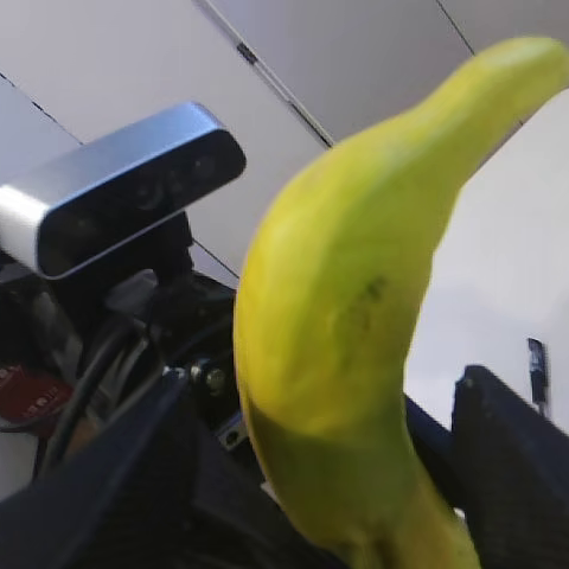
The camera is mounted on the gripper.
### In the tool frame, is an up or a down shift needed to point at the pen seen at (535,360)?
Down.

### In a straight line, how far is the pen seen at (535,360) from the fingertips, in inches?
17.4 in.

